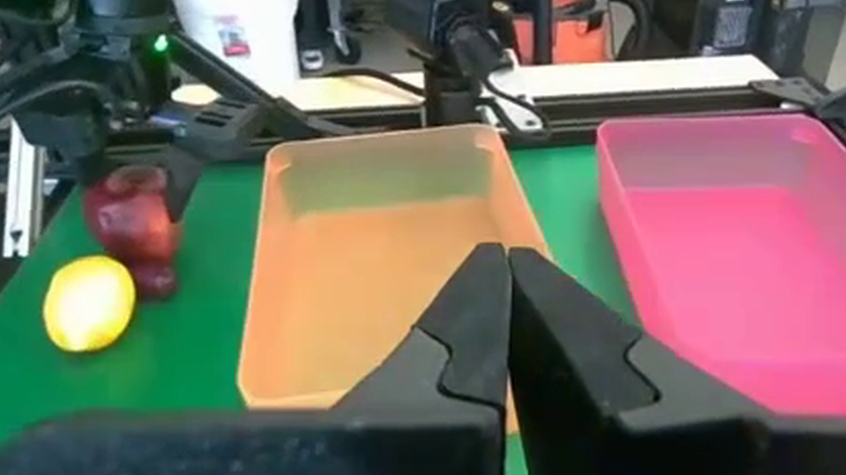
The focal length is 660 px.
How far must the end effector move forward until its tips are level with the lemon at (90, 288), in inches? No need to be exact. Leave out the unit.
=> 11
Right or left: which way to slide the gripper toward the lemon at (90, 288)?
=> left
